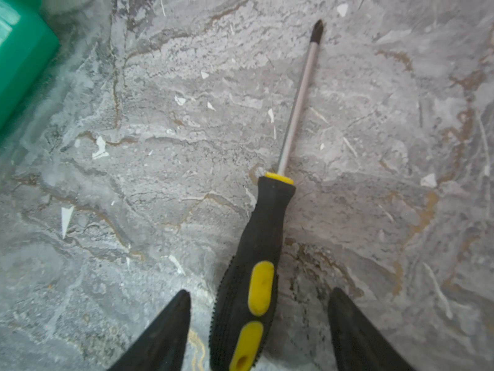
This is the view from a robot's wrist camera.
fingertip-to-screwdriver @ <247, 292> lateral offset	7 mm to the left
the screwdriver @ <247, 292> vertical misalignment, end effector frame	12 mm up
